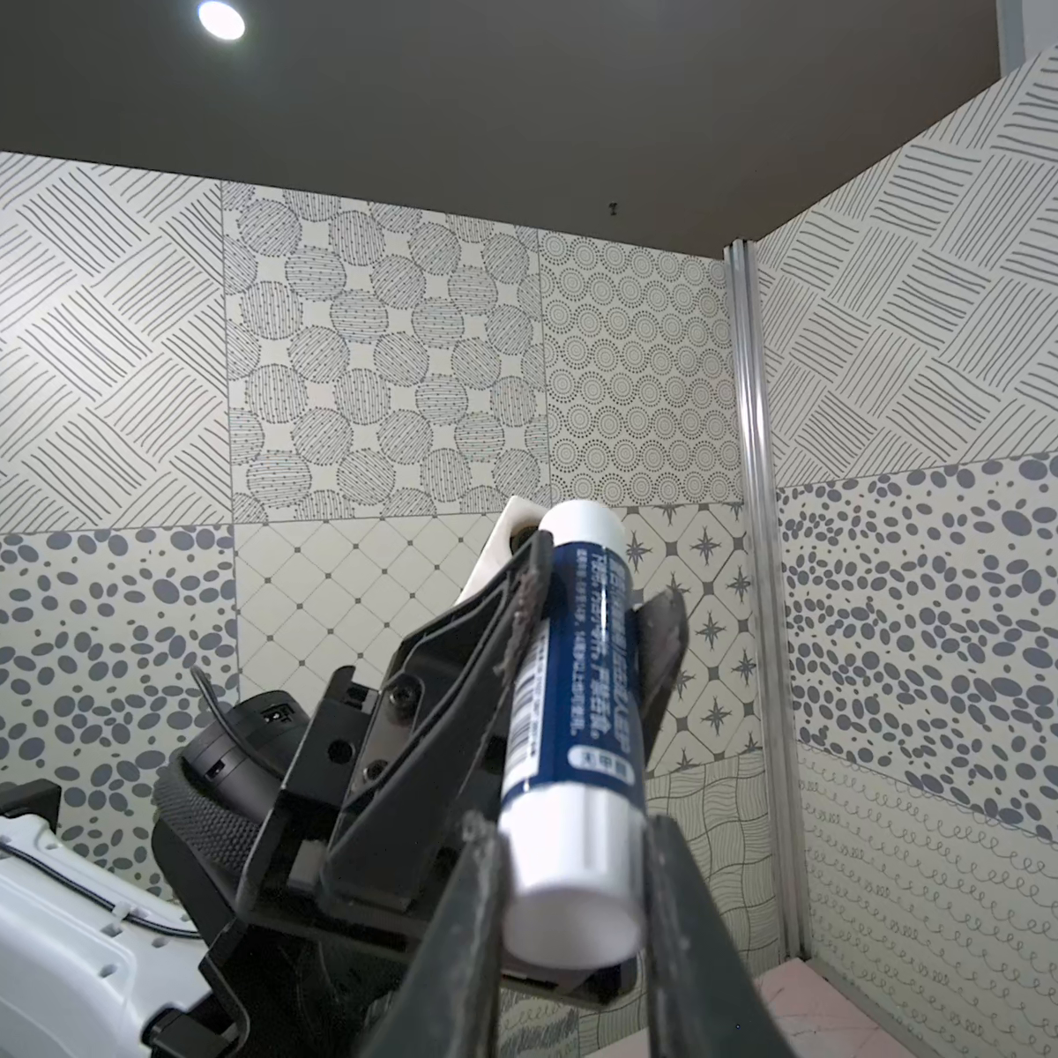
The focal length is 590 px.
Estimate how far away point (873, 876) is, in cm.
73.2
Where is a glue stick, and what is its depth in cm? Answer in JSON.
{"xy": [574, 809], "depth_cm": 8.5}
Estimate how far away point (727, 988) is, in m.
0.064
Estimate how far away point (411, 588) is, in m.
0.665
